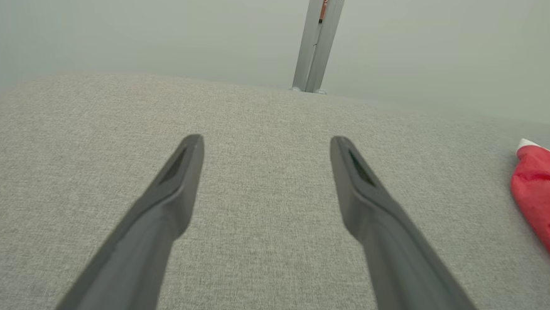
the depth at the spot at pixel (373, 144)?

~14 in

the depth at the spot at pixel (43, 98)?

~13 in

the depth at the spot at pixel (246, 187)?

~11 in

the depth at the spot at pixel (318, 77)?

~31 in

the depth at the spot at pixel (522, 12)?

~29 in

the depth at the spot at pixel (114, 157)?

~11 in

